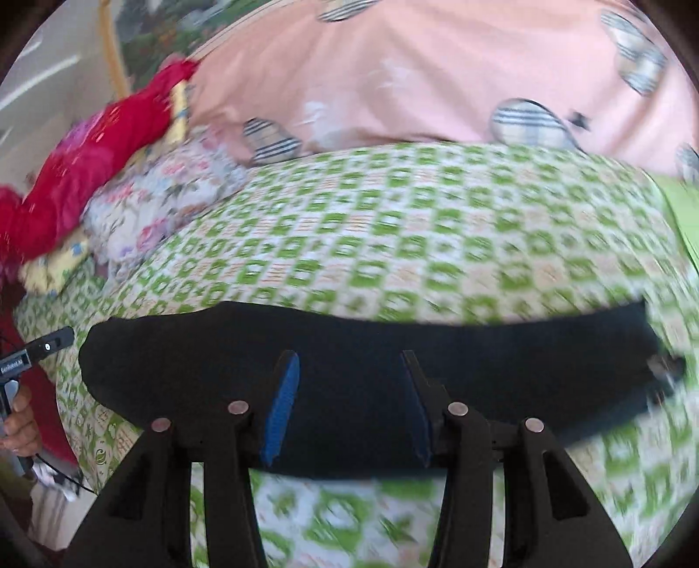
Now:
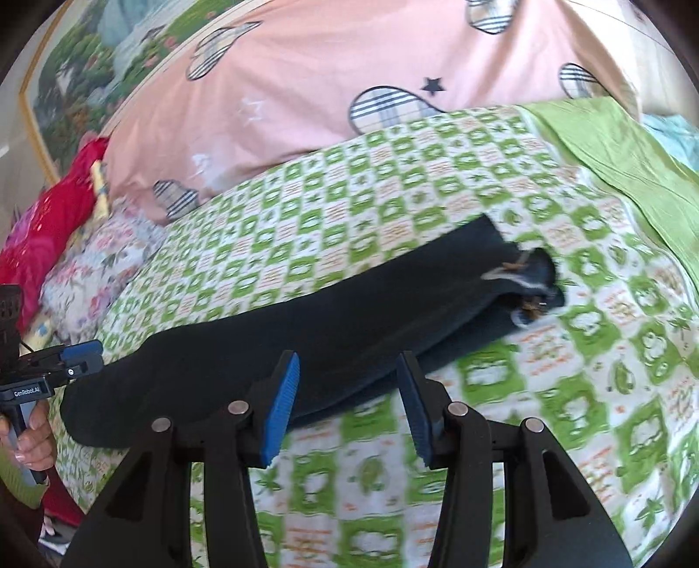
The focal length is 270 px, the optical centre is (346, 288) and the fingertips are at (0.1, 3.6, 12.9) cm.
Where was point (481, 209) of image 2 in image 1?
[625, 280]
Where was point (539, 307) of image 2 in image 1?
[662, 400]
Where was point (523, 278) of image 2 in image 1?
[670, 376]
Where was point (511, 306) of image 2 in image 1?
[650, 393]
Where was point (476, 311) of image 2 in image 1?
[631, 392]
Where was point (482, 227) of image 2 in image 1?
[640, 311]
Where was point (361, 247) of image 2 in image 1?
[514, 277]
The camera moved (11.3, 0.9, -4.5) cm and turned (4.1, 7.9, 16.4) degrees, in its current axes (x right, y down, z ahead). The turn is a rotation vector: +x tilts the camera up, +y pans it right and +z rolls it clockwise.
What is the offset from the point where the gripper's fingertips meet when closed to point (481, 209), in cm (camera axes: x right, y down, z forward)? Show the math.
Match in image 1: (625, 280)
Lens distortion: too large to triangulate
Depth by eye ~ 25.3 cm
Right of the camera ~ 14.4 cm
Down from the camera ~ -8.5 cm
Offset = (right, down, depth) - fingertips = (14.4, -8.5, 25.3) - (0.1, 3.6, 12.9) = (14.3, -12.1, 12.4) cm
Between the fingers? no
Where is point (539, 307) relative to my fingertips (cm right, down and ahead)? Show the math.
Match in image 1: (662, 400)
Lens distortion: too large to triangulate
Depth by eye ~ 14.8 cm
Right of the camera ~ 13.1 cm
Down from the camera ~ 1.3 cm
Offset = (right, down, depth) - fingertips = (13.1, 1.3, 14.8) - (0.1, 3.6, 12.9) = (13.0, -2.3, 1.9) cm
Between the fingers? no
